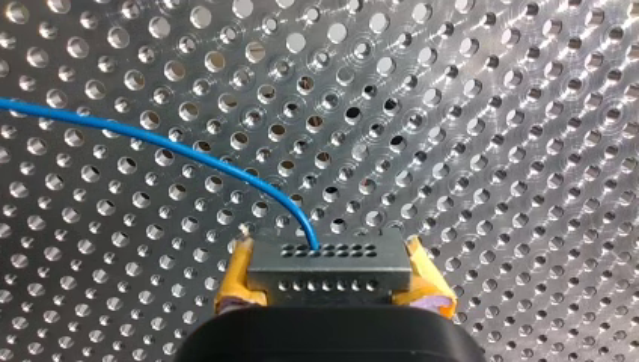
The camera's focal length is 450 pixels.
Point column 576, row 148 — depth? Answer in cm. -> 24.1 centimetres.
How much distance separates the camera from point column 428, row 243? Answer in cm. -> 26.1 centimetres.
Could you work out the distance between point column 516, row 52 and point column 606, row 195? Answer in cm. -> 10.0 centimetres.
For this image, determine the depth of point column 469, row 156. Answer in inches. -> 9.5 inches.
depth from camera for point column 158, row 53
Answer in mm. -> 215 millimetres.
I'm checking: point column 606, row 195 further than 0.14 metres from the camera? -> Yep.
